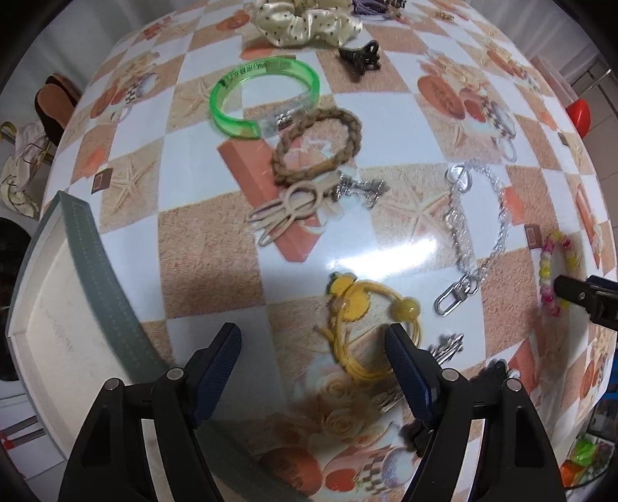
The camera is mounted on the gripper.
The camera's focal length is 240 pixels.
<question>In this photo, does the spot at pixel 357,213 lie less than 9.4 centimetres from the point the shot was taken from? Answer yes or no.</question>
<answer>No.</answer>
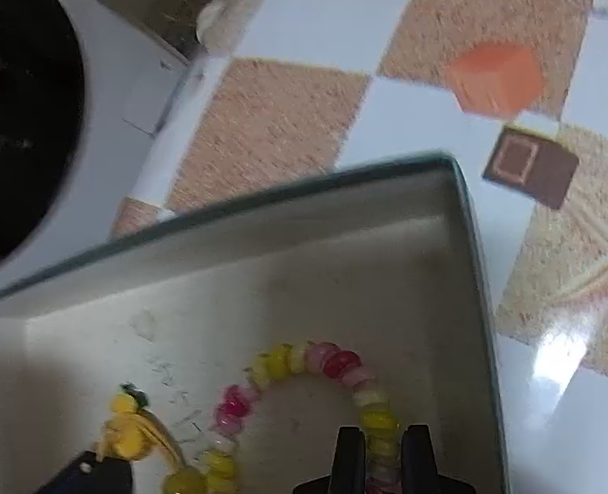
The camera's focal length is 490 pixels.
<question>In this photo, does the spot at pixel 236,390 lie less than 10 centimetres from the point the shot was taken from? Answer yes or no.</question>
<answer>No.</answer>
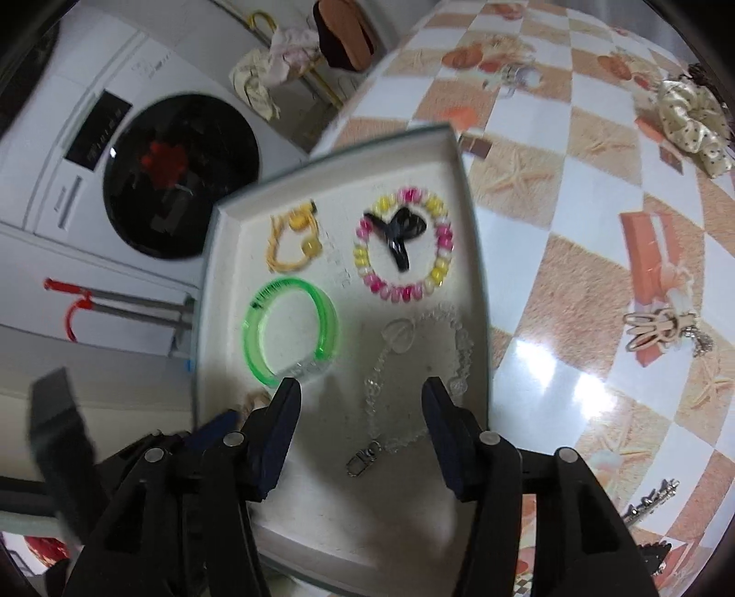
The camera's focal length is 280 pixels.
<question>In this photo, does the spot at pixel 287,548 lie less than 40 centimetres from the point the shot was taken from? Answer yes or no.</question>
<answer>Yes.</answer>
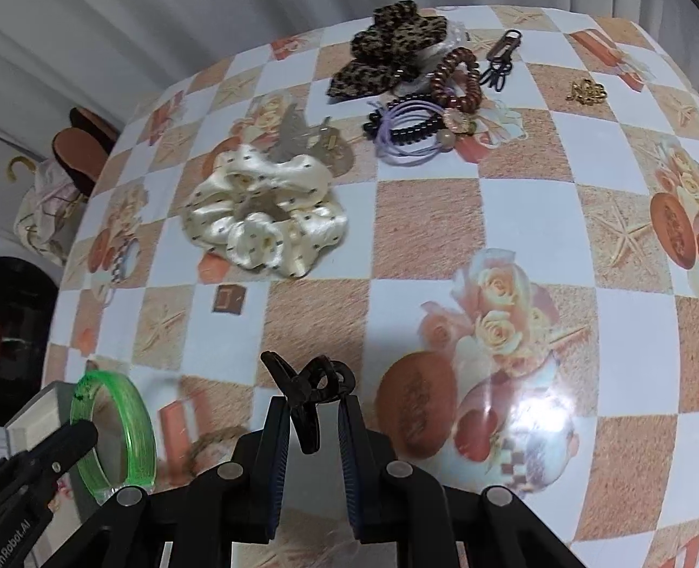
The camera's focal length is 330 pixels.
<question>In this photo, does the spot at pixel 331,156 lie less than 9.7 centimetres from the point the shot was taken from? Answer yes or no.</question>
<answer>No.</answer>
